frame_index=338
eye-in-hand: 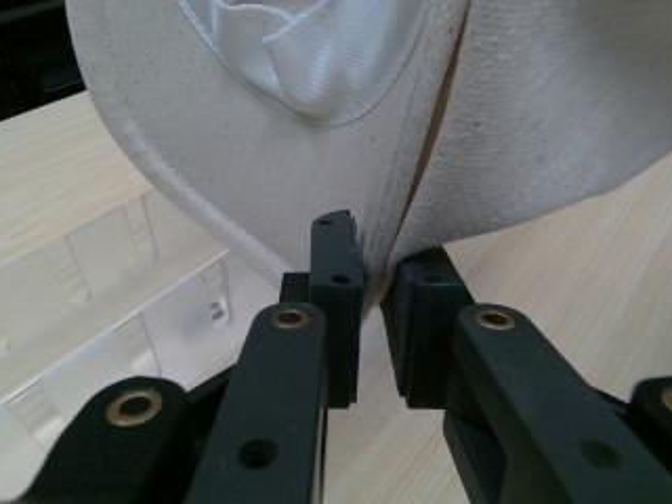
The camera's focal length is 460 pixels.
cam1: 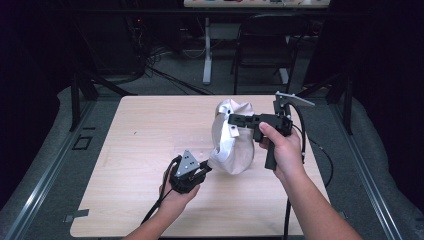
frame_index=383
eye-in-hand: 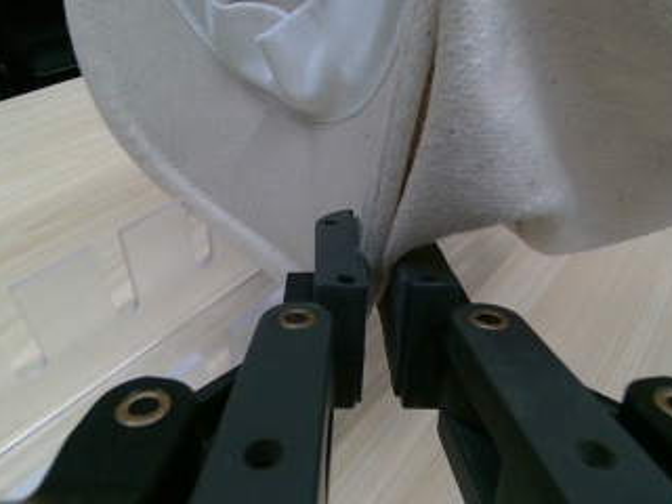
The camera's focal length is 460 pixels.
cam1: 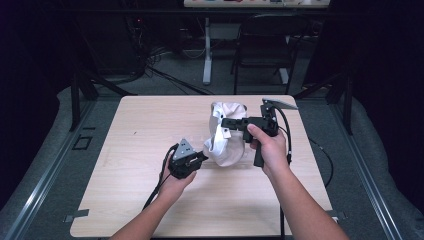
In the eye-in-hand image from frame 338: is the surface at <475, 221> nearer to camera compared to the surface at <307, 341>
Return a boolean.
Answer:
False
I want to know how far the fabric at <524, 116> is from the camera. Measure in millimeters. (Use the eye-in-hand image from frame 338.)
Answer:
~80 mm
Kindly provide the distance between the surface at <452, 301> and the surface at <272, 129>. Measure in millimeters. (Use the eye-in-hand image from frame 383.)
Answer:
~96 mm
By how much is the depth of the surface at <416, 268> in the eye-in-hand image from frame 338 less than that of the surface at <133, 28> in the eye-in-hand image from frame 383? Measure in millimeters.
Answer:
63 mm
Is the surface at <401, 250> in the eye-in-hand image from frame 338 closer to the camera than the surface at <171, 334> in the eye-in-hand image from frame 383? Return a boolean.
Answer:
True
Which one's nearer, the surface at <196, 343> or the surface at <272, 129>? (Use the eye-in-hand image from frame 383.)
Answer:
The surface at <272, 129>
